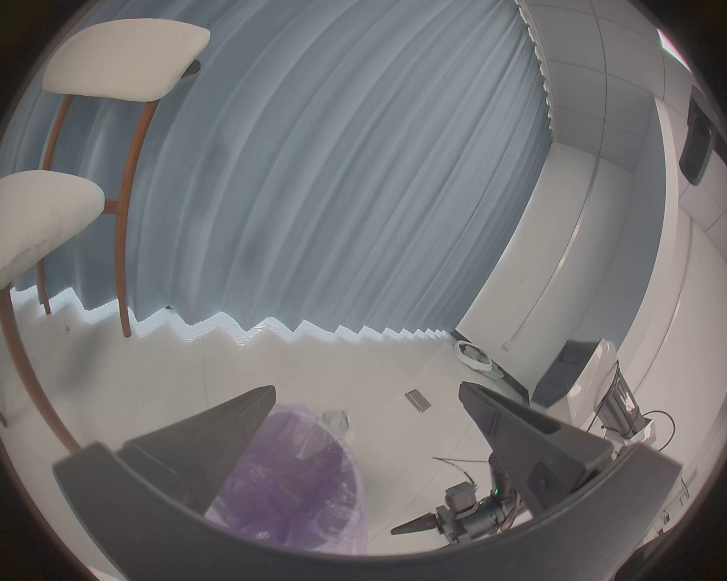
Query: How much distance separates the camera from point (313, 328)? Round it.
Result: About 101 cm.
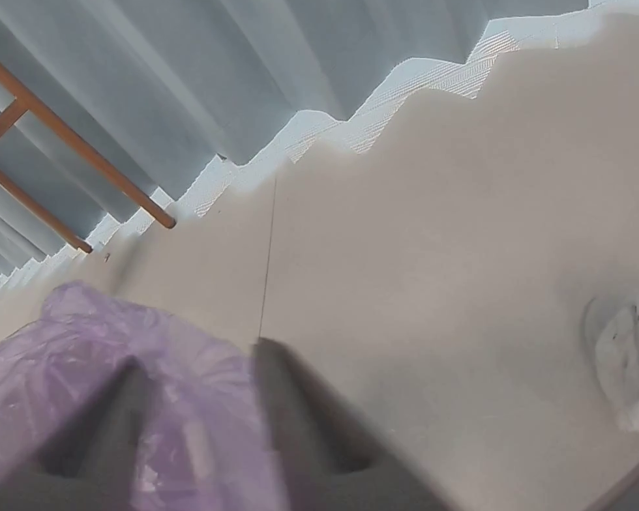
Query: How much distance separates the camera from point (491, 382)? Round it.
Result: About 28 cm.
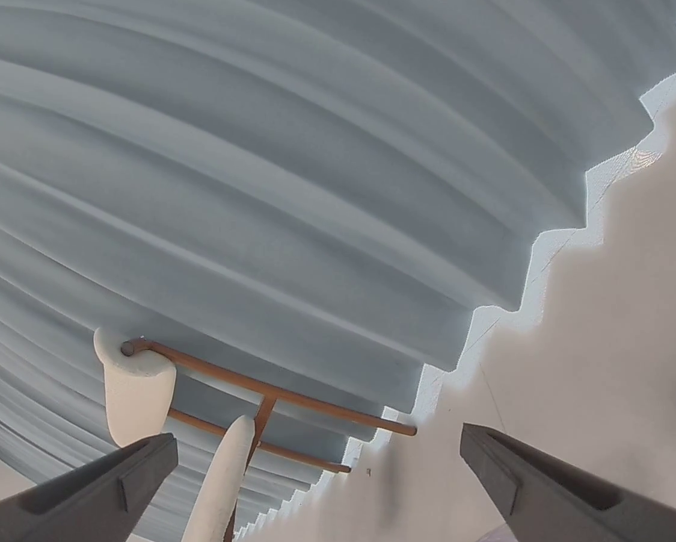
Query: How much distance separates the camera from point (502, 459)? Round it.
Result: About 7 cm.
